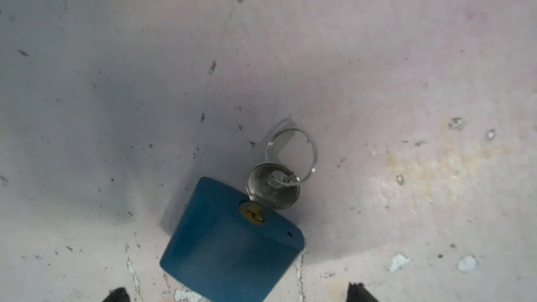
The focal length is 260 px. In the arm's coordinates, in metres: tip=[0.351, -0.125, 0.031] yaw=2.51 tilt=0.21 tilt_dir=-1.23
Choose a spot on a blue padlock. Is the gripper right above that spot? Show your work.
Blue padlock: at (227, 256)
Where the gripper would land: (236, 284)
Error right in the picture ≈ -0.002 m
Error up in the picture ≈ 0.012 m
Picture right, in the arm's axes = (cos(yaw), sin(yaw)) = (cos(2.51), sin(2.51)) = (-0.807, 0.590)
Picture up, in the arm's axes = (-sin(yaw), cos(yaw)) = (-0.590, -0.807)
Move = error right · picture right + error up · picture up = -0.002 · (-0.807, 0.590) + 0.012 · (-0.590, -0.807) = (-0.005, -0.011) m
New position = tip + move = (0.351, -0.125) + (-0.005, -0.011) = (0.346, -0.136) m
Distance to move = √((-0.005)² + (-0.011)²) = 0.012 m
Lined up (within 0.02 m)? 0.012 < 0.02, so yes
